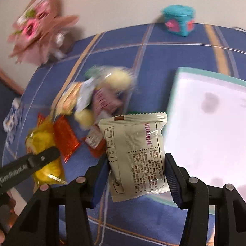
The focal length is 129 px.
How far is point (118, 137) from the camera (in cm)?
10.4
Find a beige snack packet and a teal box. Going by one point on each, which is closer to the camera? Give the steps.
Beige snack packet: pixel (136, 154), depth ≈ 10.0 cm
Teal box: pixel (179, 23), depth ≈ 26.2 cm
Depths: 10.0 < 26.2
Closer to the camera: beige snack packet
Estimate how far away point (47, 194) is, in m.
0.057
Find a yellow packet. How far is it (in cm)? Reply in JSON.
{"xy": [38, 141], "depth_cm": 14.7}
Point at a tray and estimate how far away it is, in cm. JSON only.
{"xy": [177, 78], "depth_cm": 21.0}
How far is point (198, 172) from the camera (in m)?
0.167
